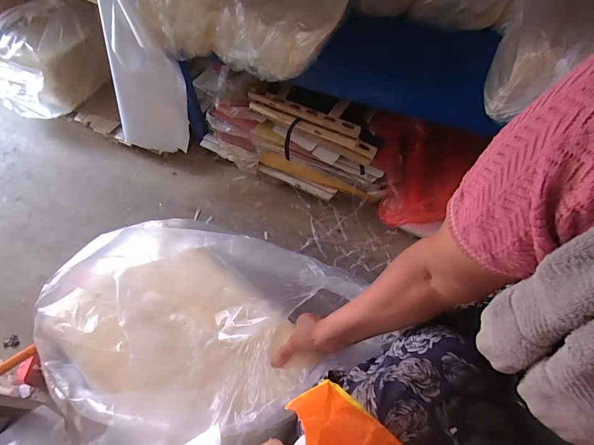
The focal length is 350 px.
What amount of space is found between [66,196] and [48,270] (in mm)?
295

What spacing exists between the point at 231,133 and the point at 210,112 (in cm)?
9.0

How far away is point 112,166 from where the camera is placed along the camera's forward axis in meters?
1.233

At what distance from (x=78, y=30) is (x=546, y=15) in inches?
59.49

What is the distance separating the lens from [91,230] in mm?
1044

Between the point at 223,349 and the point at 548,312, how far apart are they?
0.499 metres

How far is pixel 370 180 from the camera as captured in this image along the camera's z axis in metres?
0.970

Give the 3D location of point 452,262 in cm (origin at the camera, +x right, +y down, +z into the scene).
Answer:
(14.8, 3.9, 34.6)

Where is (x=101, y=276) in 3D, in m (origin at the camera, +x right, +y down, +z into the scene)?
(-0.380, 0.105, 0.644)

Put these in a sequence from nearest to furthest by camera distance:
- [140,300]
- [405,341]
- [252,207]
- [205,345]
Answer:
[405,341]
[205,345]
[140,300]
[252,207]

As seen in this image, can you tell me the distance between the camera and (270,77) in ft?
2.538

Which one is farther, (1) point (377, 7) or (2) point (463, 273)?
(1) point (377, 7)

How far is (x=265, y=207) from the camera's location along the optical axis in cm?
110.6

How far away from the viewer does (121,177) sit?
119.4cm

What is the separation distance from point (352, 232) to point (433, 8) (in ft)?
1.875

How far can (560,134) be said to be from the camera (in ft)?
0.656

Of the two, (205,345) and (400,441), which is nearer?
(400,441)

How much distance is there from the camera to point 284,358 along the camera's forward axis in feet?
1.876

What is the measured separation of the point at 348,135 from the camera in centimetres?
86.3

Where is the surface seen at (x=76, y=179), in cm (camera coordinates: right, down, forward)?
(-78.9, -15.2, 118.2)

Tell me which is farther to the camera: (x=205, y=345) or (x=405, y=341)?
(x=205, y=345)

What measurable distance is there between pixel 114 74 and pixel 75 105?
708 millimetres

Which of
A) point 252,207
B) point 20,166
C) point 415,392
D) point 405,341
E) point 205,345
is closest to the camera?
point 415,392
